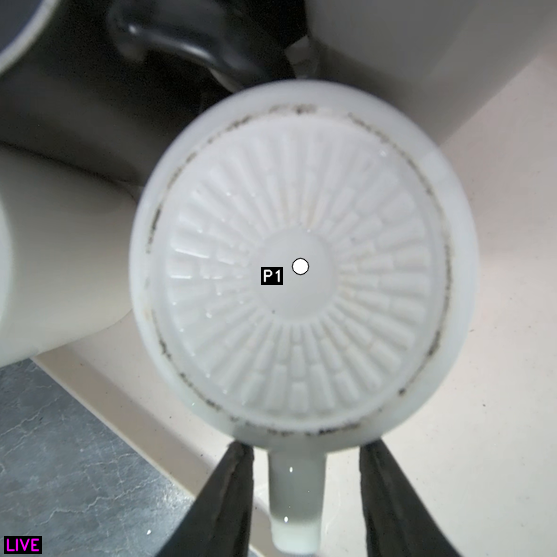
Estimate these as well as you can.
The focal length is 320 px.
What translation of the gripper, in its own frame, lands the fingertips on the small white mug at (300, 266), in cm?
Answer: Left by 0.0 cm, up by 5.4 cm, forward by 0.7 cm
